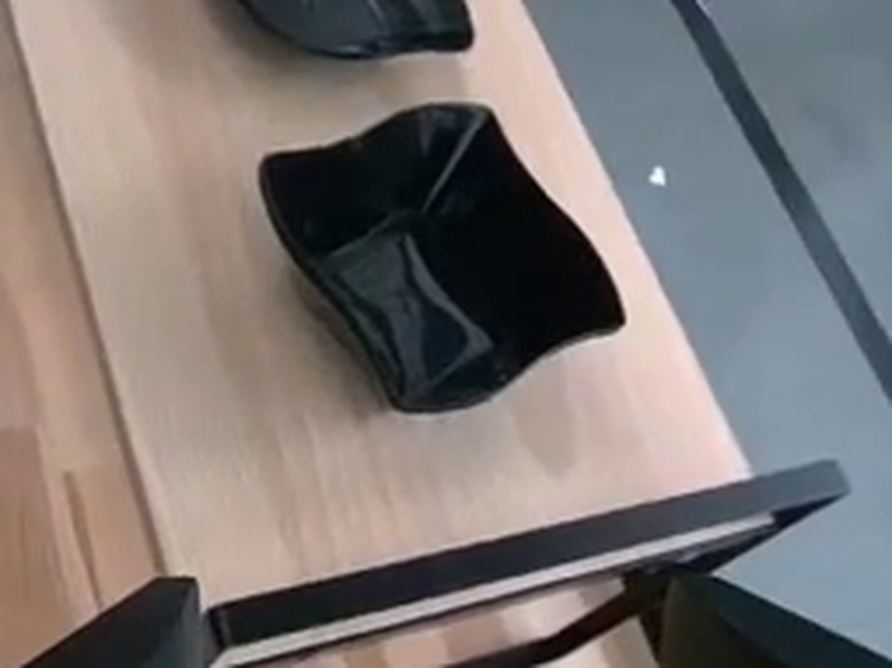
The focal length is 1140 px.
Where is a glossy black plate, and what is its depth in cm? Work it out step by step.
Location: (449, 264)
Edges: (367, 132), (519, 375)
Span in the image = √((519 − 367)² + (375 − 132)²) = 287 px
Actual span ≈ 8.6 cm
Depth = focal length × actual span ÷ span in the image = 1140 × 8.6 ÷ 287 = 34.2 cm
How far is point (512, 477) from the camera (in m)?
0.34
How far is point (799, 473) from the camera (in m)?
0.34
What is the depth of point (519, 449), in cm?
34.4
